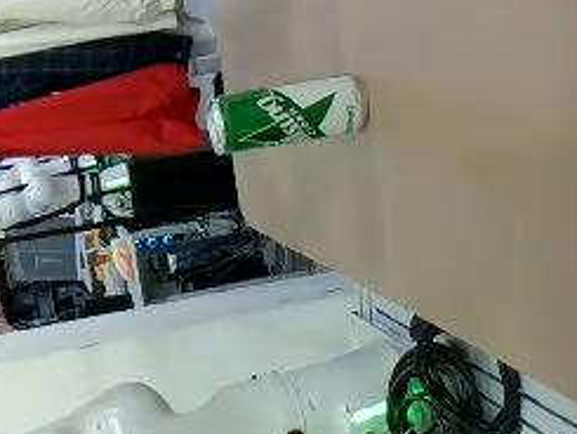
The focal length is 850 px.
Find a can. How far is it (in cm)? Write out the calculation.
Pixel: (312, 109)
Edges: (208, 126), (364, 101)
Size in pixels = √((364 - 208)² + (126 - 101)²) = 158 px
Actual size ≈ 14.0 cm
Depth = focal length · actual size / size in pixels = 850 · 14.0 / 158 = 75.3 cm
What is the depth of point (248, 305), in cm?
233.8
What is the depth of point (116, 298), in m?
3.528
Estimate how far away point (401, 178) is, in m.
0.699
